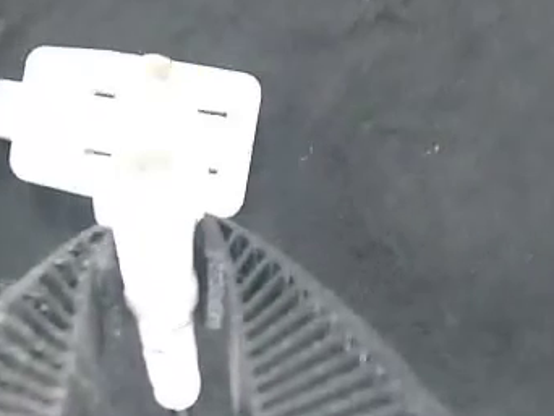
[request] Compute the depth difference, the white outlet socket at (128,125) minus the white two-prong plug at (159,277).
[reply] 25 millimeters
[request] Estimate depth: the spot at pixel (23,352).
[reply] 94 millimeters
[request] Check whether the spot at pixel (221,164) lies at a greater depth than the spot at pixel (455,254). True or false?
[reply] False
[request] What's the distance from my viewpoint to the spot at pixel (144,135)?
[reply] 143 millimeters
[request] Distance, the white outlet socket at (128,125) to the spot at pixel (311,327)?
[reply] 64 millimeters
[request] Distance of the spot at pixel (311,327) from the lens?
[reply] 103 millimeters
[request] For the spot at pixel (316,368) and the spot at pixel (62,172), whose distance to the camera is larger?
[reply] The spot at pixel (62,172)
